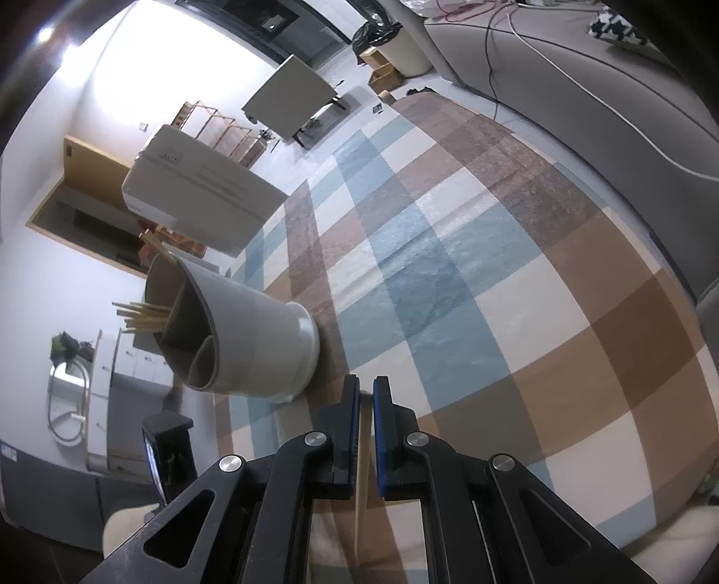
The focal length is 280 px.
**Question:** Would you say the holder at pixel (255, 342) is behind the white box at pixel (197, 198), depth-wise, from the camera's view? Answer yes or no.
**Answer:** no

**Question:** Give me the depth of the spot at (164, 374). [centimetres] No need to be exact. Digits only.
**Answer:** 154

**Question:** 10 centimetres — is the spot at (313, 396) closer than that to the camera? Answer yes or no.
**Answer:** no

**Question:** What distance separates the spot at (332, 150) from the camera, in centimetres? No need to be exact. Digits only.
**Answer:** 121

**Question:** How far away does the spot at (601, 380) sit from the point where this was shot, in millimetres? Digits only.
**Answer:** 122

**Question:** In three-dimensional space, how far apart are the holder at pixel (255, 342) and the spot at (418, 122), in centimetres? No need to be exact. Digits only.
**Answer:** 34

